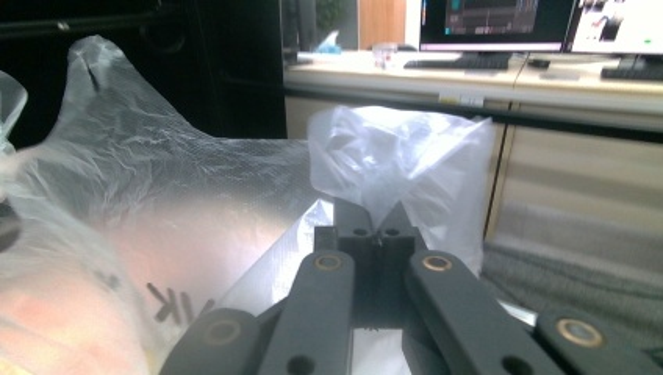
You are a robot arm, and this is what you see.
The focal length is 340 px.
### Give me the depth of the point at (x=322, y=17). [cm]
221.0 centimetres.

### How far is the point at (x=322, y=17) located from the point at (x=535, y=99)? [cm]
150.8 centimetres.

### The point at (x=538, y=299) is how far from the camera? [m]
1.294 metres.

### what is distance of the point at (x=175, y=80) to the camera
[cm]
152.5 centimetres.

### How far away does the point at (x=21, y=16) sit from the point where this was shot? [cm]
107.0 centimetres.

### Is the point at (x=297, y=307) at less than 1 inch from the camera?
Nope.

